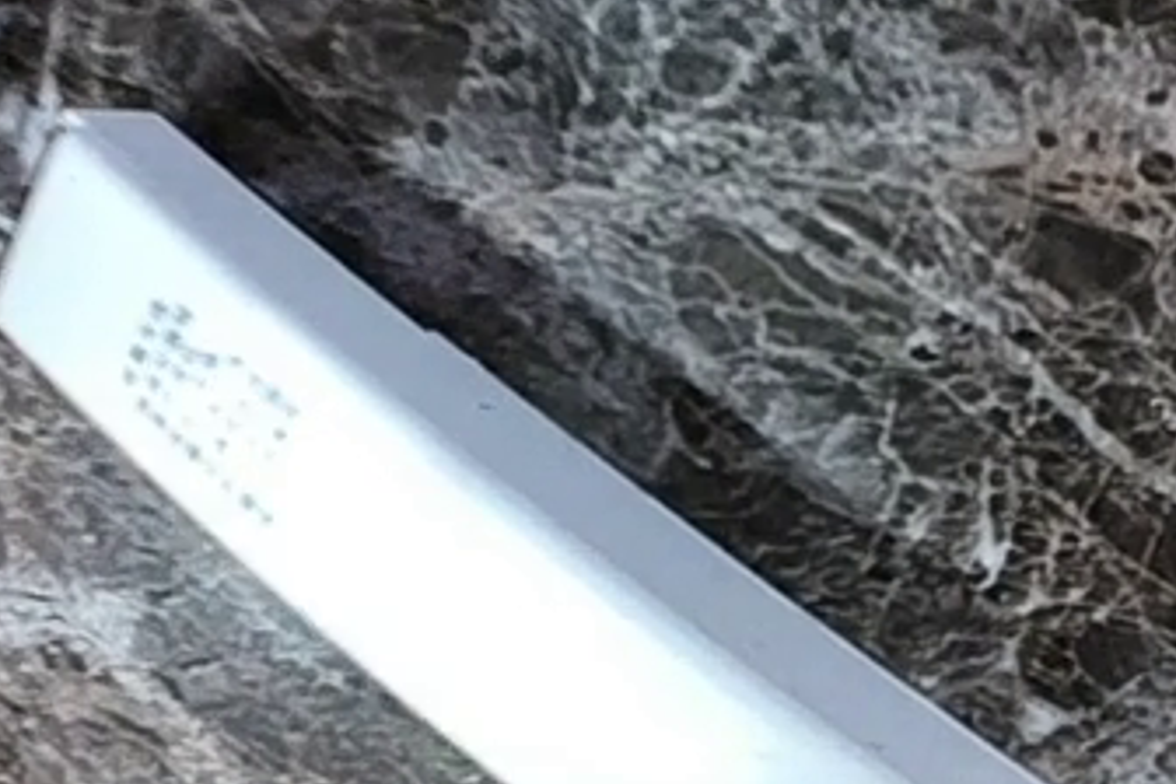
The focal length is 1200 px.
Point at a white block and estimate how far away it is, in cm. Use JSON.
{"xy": [670, 712], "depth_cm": 11.4}
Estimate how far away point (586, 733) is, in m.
0.12
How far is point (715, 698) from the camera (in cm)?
11.3
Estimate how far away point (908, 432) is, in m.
0.13
